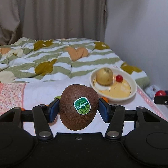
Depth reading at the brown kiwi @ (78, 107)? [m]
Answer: about 0.128 metres
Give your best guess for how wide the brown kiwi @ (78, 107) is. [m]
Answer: about 0.047 metres
